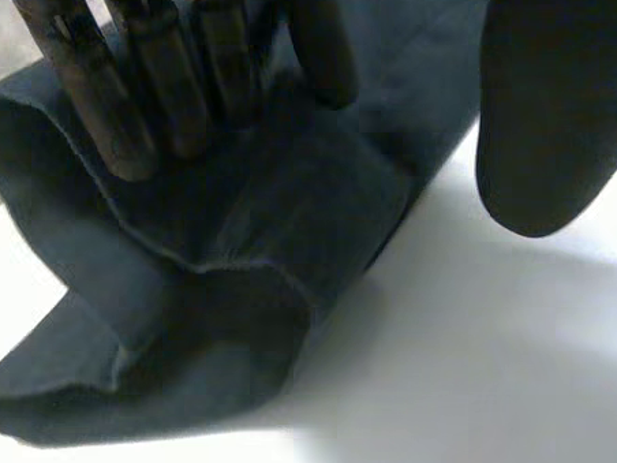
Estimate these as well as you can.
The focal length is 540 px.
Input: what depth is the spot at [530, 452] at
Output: 196 mm
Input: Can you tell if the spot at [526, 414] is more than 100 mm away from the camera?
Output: Yes
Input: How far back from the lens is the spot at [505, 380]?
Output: 216 mm
